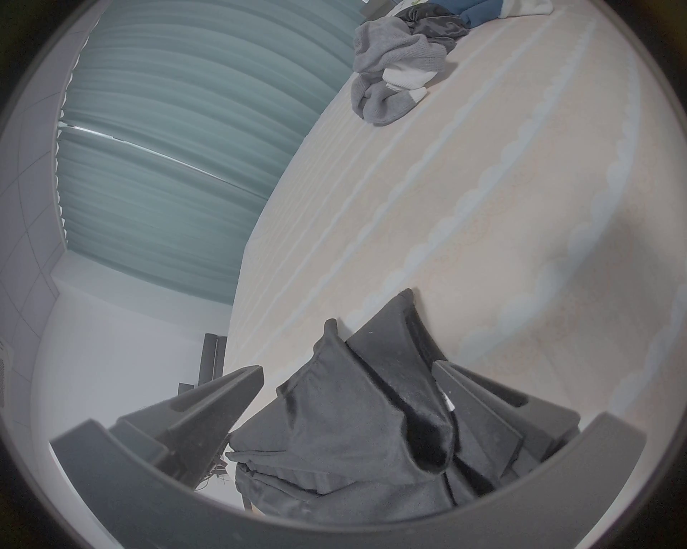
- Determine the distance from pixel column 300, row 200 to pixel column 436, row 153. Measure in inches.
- 15.7 in
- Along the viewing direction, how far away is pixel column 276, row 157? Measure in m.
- 1.215 m
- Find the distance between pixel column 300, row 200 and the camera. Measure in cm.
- 48.0 cm
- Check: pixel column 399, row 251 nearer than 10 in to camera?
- yes
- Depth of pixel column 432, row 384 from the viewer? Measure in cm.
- 9.9 cm
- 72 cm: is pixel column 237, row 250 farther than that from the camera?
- yes
